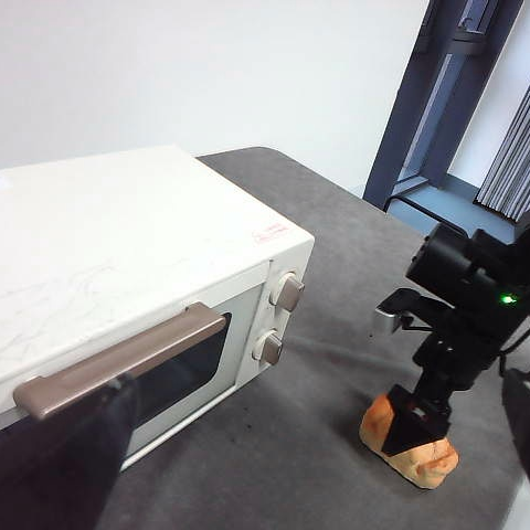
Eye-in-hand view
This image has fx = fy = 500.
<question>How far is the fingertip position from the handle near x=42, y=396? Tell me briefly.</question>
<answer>The handle lies roughly 8.5 inches from the fingertips.</answer>
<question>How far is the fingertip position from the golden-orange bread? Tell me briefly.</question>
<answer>The golden-orange bread lies roughly 17.2 inches from the fingertips.</answer>
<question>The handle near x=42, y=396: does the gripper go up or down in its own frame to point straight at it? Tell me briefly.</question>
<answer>It's down in the gripper's frame.</answer>
